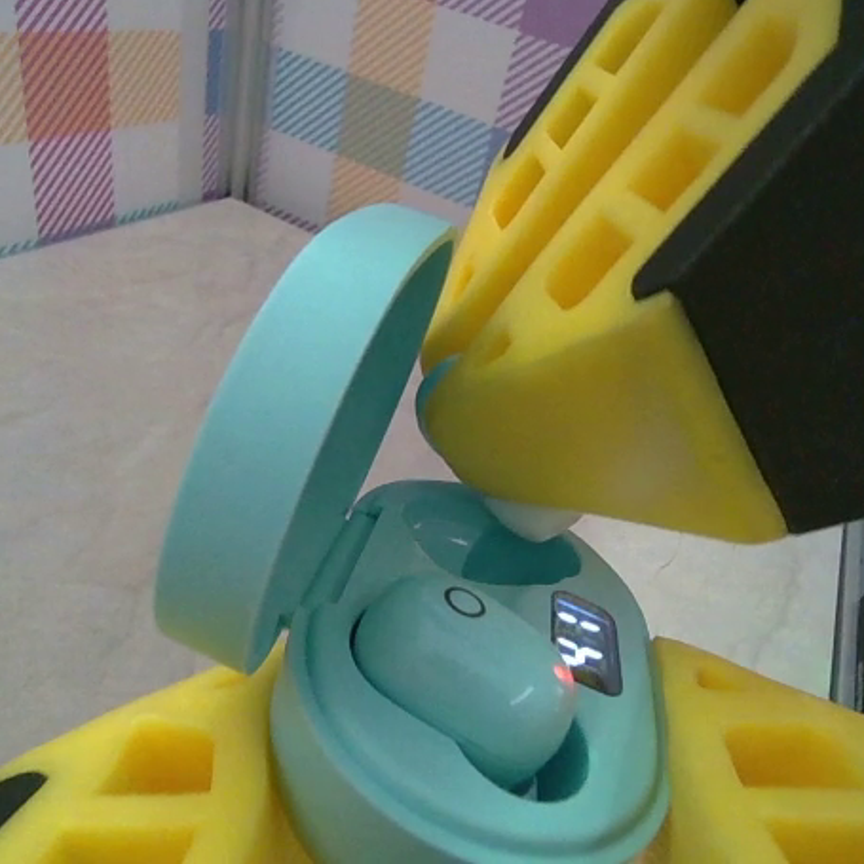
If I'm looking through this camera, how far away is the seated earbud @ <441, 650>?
Approximately 6 centimetres
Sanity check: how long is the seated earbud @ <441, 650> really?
Approximately 2 centimetres
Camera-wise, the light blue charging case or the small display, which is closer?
The light blue charging case
